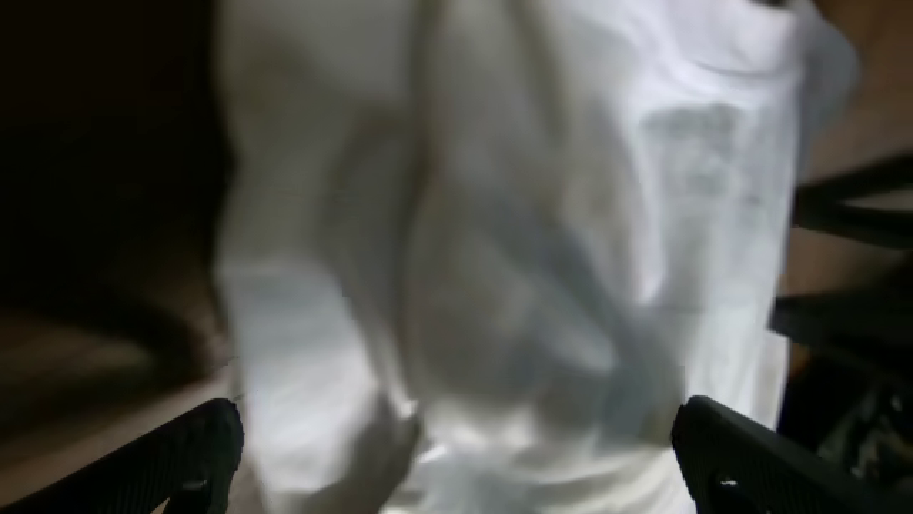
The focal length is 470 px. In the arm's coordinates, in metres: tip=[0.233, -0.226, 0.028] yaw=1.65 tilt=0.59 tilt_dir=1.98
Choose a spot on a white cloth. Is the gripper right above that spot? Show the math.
White cloth: at (528, 244)
Where the gripper would land: (383, 348)
Gap right in the image ≈ 0.045 m
Gap up in the image ≈ 0.025 m
Image right, in the arm's axes = (cos(yaw), sin(yaw)) = (cos(1.65), sin(1.65)) = (-0.079, 0.997)
Image up, in the arm's axes = (-sin(yaw), cos(yaw)) = (-0.997, -0.079)
Move = gap right * image right + gap up * image up = 0.045 * (-0.079, 0.997) + 0.025 * (-0.997, -0.079) = (-0.028, 0.043) m
New position = tip + move = (0.233, -0.226) + (-0.028, 0.043) = (0.205, -0.183) m
Length of the move = sqrt((-0.028)^2 + 0.043^2) = 0.051 m
Lined up (within 0.02 m)? 0.051 >= 0.02, so no
